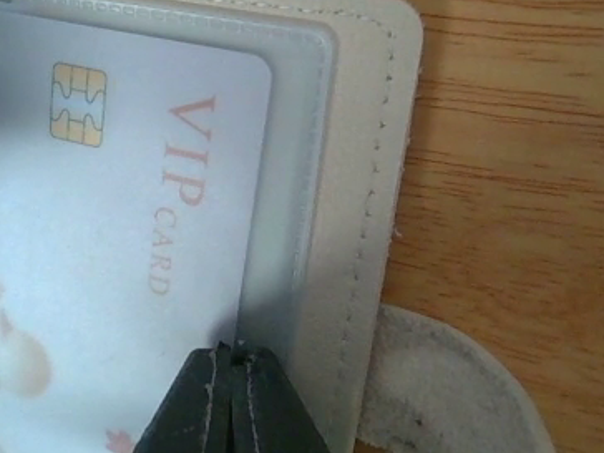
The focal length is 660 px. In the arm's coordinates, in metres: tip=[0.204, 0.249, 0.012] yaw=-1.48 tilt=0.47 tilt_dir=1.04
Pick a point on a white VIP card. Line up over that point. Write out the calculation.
White VIP card: pixel (97, 153)
Spot straight below the gripper: (245, 366)
Offset right in the picture ≈ -0.020 m
Offset up in the picture ≈ 0.034 m
Picture right, in the arm's axes = (cos(yaw), sin(yaw)) = (cos(-1.48), sin(-1.48)) = (0.091, -0.996)
Picture up, in the arm's axes = (-sin(yaw), cos(yaw)) = (0.996, 0.091)
Move = offset right × picture right + offset up × picture up = -0.020 × (0.091, -0.996) + 0.034 × (0.996, 0.091) = (0.032, 0.023) m
Goal = tip + move = (0.204, 0.249) + (0.032, 0.023) = (0.236, 0.272) m
Distance to move = √(0.032² + 0.023²) = 0.039 m
Already lined up (within 0.02 m)? 0.039 ≥ 0.02, so no
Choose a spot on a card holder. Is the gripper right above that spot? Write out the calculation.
Card holder: pixel (87, 90)
Spot straight below the gripper: (245, 366)
Offset right in the picture ≈ -0.021 m
Offset up in the picture ≈ 0.042 m
Picture right, in the arm's axes = (cos(yaw), sin(yaw)) = (cos(-1.48), sin(-1.48)) = (0.091, -0.996)
Picture up, in the arm's axes = (-sin(yaw), cos(yaw)) = (0.996, 0.091)
Move = offset right × picture right + offset up × picture up = -0.021 × (0.091, -0.996) + 0.042 × (0.996, 0.091) = (0.040, 0.025) m
Goal = tip + move = (0.204, 0.249) + (0.040, 0.025) = (0.244, 0.274) m
Distance to move = √(0.040² + 0.025²) = 0.047 m
Lined up (within 0.02 m)? 0.047 ≥ 0.02, so no
